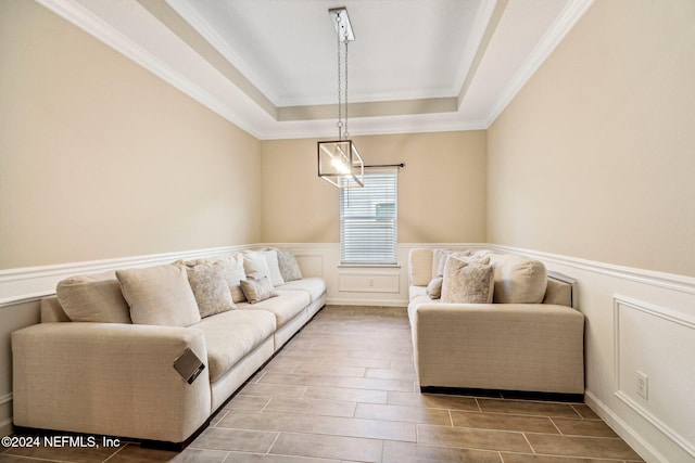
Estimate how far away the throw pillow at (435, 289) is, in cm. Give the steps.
Endpoints: (437, 276), (434, 299)
Real span ≈ 24.7 cm
Span in the image = √((437 − 434)² + (299 − 276)²) = 23 px
Focal length ≈ 320 px
Depth = focal length × real span / span in the image = 320 × 24.7 / 23 = 343.7 cm
